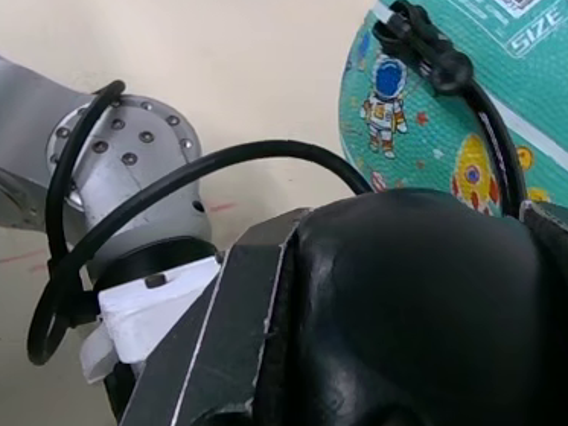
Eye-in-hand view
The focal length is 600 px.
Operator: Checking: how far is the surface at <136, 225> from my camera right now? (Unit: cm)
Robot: around 21.6 cm
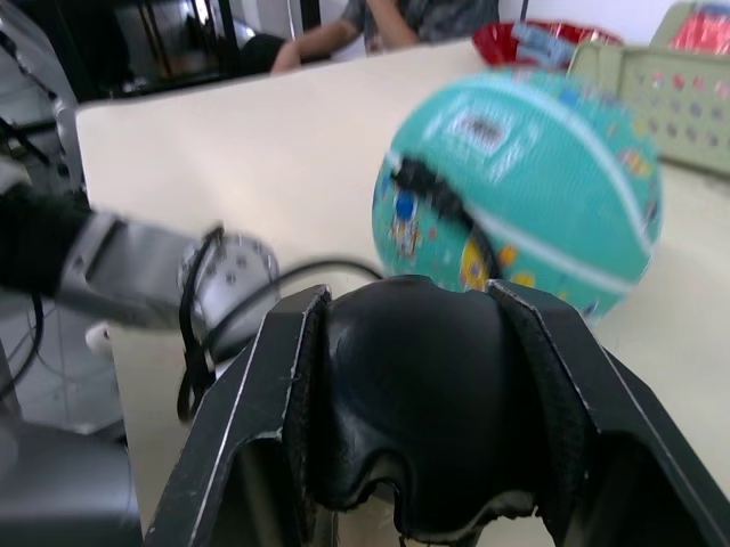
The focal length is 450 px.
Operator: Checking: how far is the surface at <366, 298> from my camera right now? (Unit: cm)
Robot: around 8.2 cm
